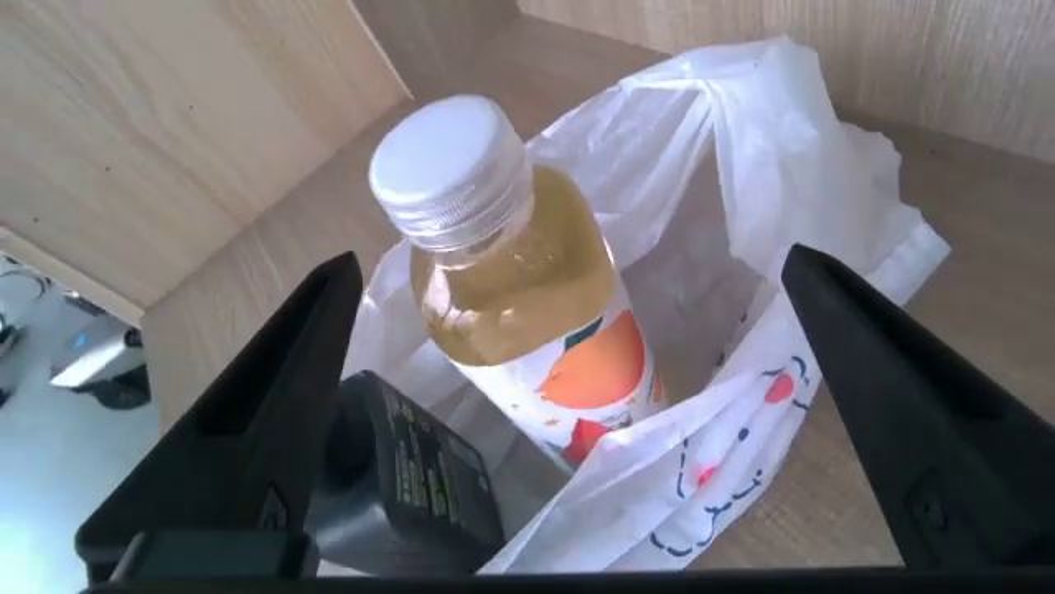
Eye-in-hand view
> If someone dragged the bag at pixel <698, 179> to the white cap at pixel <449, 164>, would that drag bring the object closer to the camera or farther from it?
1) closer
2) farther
1)
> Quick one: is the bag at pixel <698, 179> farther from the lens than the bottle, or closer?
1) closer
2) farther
2)
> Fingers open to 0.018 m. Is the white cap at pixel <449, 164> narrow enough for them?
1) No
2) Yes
1)
